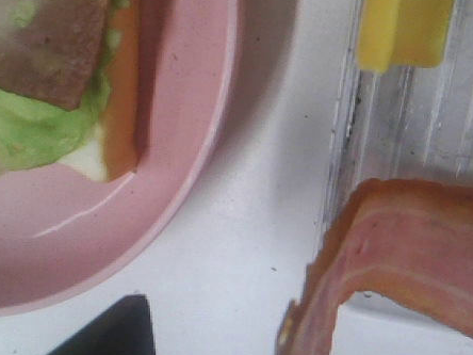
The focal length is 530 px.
Camera-to-bacon strip at [424, 243] range?
(A) 289 mm
(B) 158 mm
(C) 47 mm
(D) 87 mm
Answer: (B) 158 mm
lateral offset of the bacon strip at [424, 243] from the gripper fingers?
(A) 34 mm to the left
(B) 34 mm to the right
Answer: (B) 34 mm to the right
